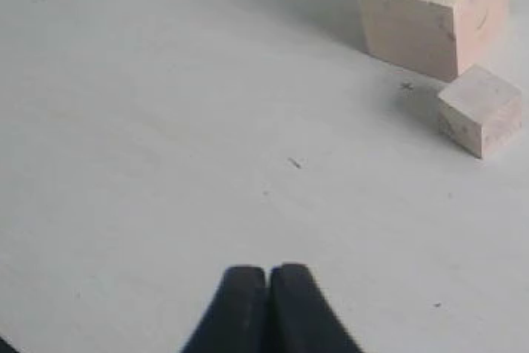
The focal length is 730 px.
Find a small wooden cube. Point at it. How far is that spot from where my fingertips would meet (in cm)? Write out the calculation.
Where the fingertips would meet: at (268, 322), depth ≈ 12.0 cm
Small wooden cube: at (479, 107), depth ≈ 48.3 cm
Forward = object depth - fingertip depth = 48.3 - 12.0 = 36.3 cm
Right of the fingertips ≈ 14.4 cm
Down from the fingertips ≈ -4.0 cm
Total distance = sqrt(forward^2 + right^2 + down^2) = sqrt(36.3^2 + 14.4^2 + (-4.0)^2) = 39.3 cm
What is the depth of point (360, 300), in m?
0.463
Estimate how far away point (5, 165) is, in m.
0.630
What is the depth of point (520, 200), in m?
0.476
